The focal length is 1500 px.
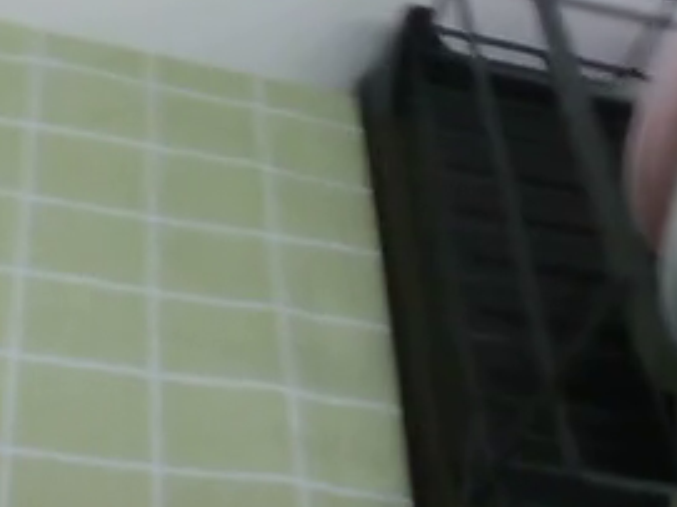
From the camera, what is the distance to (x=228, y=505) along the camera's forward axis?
53.1cm

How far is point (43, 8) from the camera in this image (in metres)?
0.691

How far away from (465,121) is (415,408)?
17.9 centimetres

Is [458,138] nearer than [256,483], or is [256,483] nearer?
[256,483]

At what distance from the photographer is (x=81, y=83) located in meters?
0.689

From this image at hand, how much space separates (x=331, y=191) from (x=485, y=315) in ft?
0.375

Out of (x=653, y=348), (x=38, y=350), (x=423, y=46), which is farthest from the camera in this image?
(x=423, y=46)

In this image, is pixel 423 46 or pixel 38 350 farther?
pixel 423 46

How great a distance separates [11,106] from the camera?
664 mm

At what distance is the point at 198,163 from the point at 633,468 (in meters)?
0.231

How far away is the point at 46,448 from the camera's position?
0.529m

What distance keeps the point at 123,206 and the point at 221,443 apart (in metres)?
0.134

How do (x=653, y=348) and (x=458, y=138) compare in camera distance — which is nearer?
(x=653, y=348)

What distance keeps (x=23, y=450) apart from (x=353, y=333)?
152 mm

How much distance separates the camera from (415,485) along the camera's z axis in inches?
21.80

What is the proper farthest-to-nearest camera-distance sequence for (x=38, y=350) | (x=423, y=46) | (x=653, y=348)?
(x=423, y=46)
(x=38, y=350)
(x=653, y=348)

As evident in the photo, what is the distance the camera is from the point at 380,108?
70.0cm

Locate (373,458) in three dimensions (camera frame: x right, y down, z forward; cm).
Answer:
(1.3, 7.6, 56.5)

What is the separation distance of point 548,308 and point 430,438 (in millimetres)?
95

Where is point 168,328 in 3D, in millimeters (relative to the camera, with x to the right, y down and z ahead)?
(-67, 30, 590)

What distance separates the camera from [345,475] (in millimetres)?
554

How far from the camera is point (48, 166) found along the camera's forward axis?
2.108 feet

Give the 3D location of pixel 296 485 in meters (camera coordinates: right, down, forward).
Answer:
(-0.015, 0.084, 0.545)
